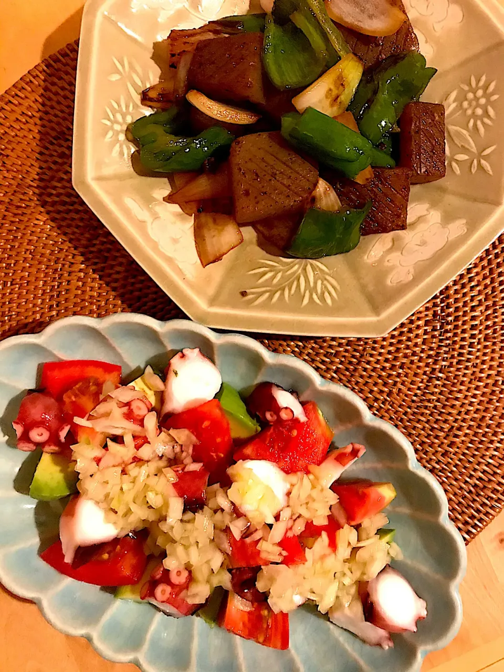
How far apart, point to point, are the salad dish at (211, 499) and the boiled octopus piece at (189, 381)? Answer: Close to 5.0 cm.
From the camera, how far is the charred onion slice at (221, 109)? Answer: 29.9 cm, roughly.
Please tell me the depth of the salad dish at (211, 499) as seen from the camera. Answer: The camera is 28.3 cm from the salad dish at (211, 499).
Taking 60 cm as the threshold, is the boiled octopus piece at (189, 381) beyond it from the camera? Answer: nope
